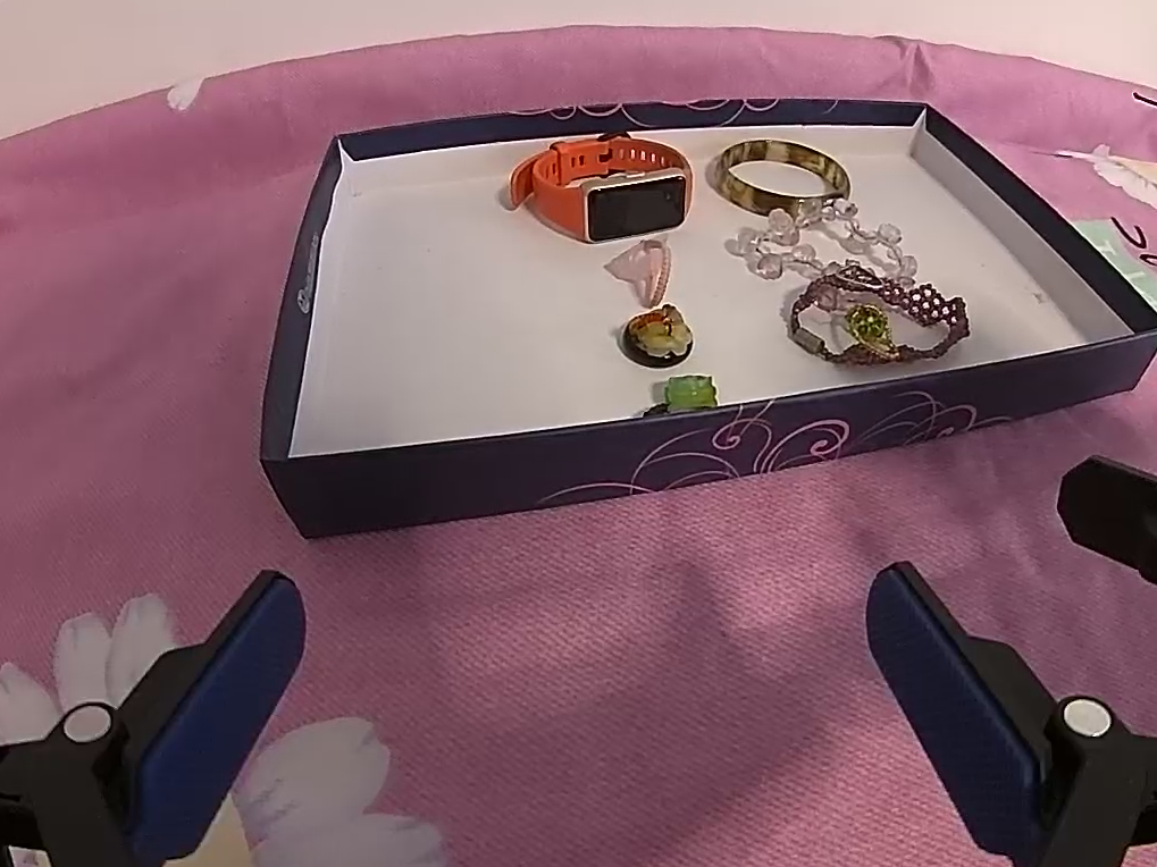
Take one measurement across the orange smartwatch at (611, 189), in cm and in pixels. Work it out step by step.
Actual size: about 7.4 cm
Opposite edges: (509, 189), (690, 189)
Size in pixels = 690 - 509 = 181 px
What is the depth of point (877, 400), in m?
0.174
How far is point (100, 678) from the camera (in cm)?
13.5
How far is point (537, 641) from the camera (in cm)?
15.3
